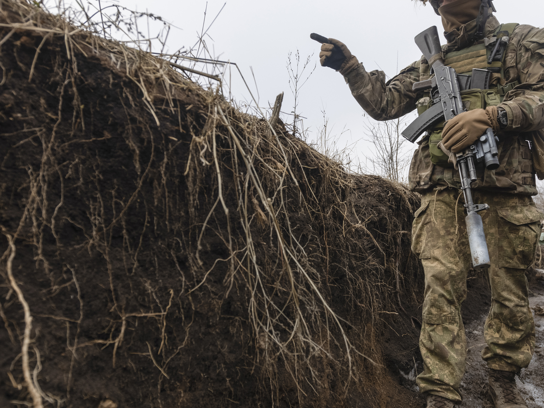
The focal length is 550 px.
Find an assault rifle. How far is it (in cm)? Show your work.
Location: (446, 112)
Endpoints: (430, 27), (487, 266)
Size in the image = √((487 - 430)² + (266 - 27)²) = 246 px
Real size ≈ 92.9 cm
Depth = focal length · real size / size in the image = 550 · 92.9 / 246 = 207.7 cm
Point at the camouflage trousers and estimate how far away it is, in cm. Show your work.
Location: (451, 285)
Endpoints: (458, 400), (483, 191)
Size in the image = √((483 - 458)² + (400 - 191)²) = 210 px
Real size ≈ 76.7 cm
Depth = focal length · real size / size in the image = 550 · 76.7 / 210 = 200.9 cm
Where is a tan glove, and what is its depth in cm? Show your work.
Location: (469, 128)
Endpoints: (442, 143), (496, 112)
Size in the image = √((496 - 442)² + (143 - 112)²) = 62 px
Real size ≈ 22.1 cm
Depth = focal length · real size / size in the image = 550 · 22.1 / 62 = 196.0 cm
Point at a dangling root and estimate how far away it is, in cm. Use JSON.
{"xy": [25, 356], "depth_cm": 101.2}
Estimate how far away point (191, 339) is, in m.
1.315
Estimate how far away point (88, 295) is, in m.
1.176
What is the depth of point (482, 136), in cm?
191.0
